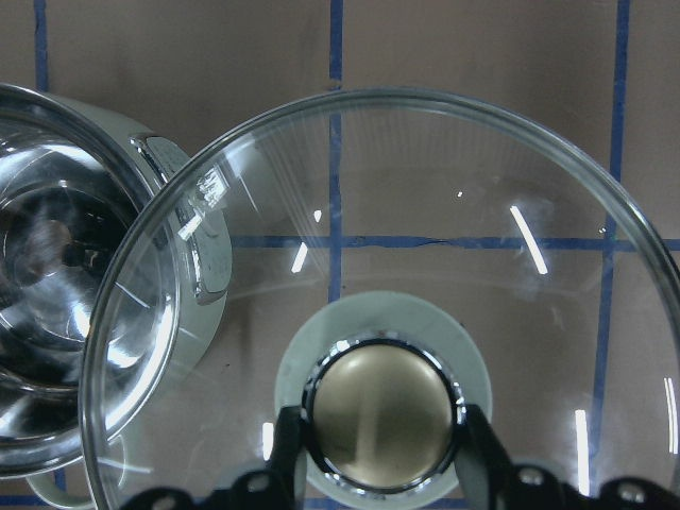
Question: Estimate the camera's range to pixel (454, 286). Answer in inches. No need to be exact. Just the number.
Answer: 17

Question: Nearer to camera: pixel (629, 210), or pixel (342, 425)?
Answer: pixel (342, 425)

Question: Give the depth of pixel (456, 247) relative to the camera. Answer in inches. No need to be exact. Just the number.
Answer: 16

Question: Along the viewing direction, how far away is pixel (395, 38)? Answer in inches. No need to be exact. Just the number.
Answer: 16

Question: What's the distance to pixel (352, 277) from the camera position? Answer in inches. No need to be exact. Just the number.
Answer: 17

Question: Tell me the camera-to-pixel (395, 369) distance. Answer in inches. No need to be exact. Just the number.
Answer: 6

